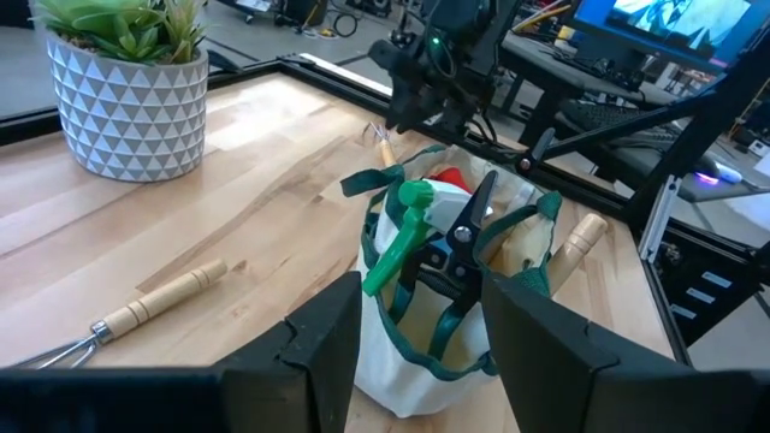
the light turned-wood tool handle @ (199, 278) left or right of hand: left
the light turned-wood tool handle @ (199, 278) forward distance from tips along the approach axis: 0.177 m
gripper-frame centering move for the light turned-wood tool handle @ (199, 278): left 0.161 m; down 0.094 m
